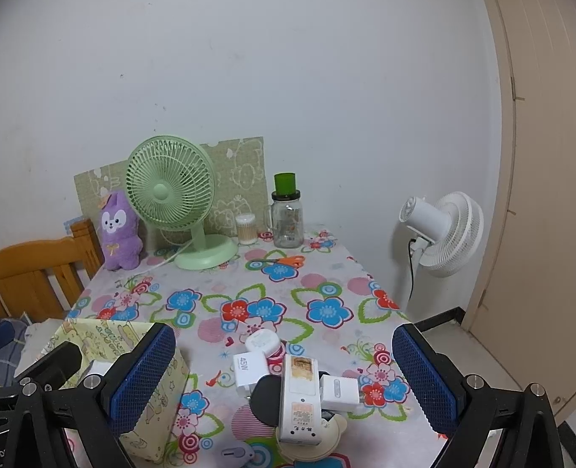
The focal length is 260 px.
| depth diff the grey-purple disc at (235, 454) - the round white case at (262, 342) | -15.5 cm |
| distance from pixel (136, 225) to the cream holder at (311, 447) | 67.1 cm |
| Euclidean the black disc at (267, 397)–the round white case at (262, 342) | 10.4 cm |
